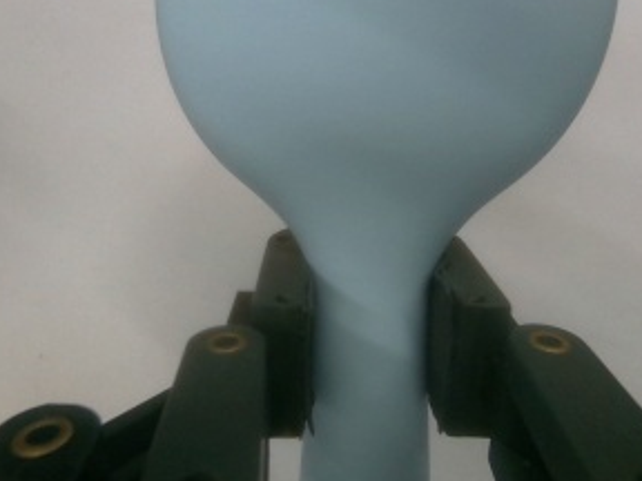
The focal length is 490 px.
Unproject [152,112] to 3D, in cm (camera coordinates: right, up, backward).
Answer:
(-9.4, 7.1, -26.7)

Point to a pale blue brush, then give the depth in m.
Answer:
[382,132], 0.074 m

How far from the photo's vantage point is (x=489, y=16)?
6.9 centimetres

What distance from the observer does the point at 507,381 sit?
0.071 m

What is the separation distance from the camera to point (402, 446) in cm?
8.7

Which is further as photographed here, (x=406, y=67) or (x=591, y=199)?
(x=591, y=199)

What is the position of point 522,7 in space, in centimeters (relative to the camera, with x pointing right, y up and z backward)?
(2.9, 3.3, -6.9)

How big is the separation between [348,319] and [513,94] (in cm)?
4.5

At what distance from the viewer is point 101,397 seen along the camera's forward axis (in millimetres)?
202

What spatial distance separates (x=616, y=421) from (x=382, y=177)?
0.045 metres

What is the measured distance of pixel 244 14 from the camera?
69 millimetres

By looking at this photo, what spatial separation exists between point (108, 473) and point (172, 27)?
0.209ft

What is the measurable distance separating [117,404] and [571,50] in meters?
0.201

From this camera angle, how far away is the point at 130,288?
0.729 feet

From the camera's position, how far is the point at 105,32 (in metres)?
0.301

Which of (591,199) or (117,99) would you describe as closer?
(591,199)

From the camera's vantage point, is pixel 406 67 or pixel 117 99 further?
pixel 117 99

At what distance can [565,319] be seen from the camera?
0.194 m
